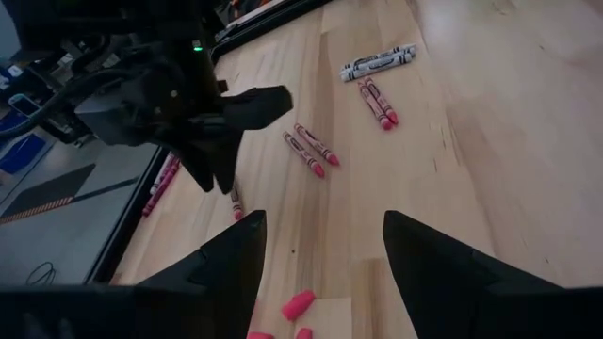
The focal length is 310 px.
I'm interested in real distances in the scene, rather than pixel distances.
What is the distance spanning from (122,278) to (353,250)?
0.274 metres

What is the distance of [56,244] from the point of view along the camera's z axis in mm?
2400

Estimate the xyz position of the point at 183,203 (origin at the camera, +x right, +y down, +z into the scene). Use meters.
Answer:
(-0.149, 0.039, 0.378)

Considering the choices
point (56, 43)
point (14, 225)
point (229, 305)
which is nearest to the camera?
point (229, 305)

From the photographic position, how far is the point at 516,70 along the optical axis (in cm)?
26.3

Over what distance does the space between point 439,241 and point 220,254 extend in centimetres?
5.5

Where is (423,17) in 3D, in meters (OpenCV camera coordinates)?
(0.152, -0.196, 0.383)

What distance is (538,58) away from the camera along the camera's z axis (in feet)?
0.850

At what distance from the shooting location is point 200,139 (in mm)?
255

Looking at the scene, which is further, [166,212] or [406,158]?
[166,212]

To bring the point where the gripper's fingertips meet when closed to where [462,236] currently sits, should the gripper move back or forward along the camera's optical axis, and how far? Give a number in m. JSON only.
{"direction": "forward", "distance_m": 0.090}

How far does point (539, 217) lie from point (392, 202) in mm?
93

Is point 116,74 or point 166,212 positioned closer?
point 116,74

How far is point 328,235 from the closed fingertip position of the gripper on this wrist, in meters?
0.144

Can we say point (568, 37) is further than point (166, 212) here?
No

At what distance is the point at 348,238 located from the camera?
0.786 ft

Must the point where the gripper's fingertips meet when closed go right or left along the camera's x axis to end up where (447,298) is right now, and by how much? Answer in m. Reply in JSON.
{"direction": "right", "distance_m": 0.023}

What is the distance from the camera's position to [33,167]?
4168mm

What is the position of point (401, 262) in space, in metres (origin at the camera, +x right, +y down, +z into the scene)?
(0.030, 0.027, 0.092)

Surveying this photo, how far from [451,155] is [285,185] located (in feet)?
0.511

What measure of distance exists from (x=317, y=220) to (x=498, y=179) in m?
0.141

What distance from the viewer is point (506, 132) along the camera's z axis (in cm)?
23.1

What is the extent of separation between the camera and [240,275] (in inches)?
2.87

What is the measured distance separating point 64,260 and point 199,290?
2787 millimetres

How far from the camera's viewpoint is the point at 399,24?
1.318ft

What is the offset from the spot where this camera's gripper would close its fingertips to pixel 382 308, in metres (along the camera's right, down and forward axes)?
(0.041, 0.069, 0.086)

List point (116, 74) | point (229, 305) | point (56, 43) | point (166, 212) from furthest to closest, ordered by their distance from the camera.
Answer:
point (166, 212)
point (116, 74)
point (56, 43)
point (229, 305)
